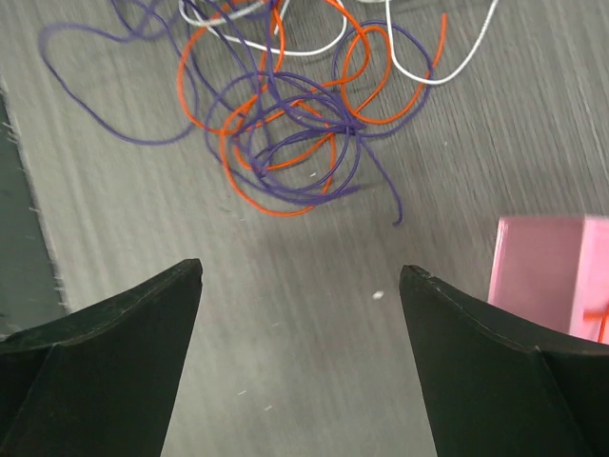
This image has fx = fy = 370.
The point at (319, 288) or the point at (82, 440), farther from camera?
The point at (319, 288).
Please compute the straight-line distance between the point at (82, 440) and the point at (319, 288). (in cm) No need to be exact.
16 cm.
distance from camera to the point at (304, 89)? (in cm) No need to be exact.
22 cm.
